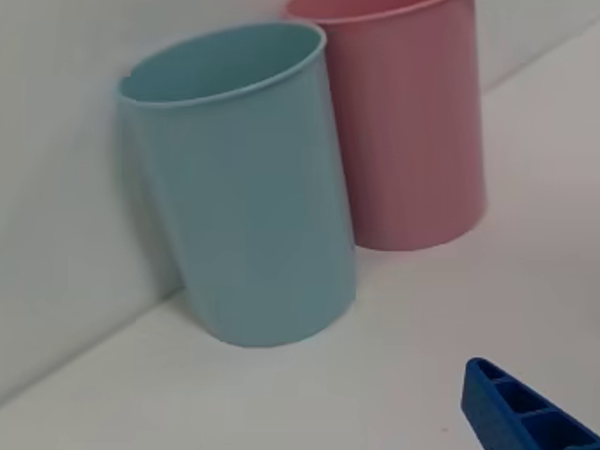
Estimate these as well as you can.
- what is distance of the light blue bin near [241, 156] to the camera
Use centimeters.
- I'd estimate 47.7 cm.
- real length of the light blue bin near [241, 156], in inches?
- 10.5 in.
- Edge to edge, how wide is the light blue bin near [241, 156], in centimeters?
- About 14.5 cm.
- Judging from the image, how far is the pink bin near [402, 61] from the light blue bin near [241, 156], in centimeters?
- My estimate is 16.1 cm.
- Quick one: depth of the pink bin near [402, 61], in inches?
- Approximately 21.1 in.
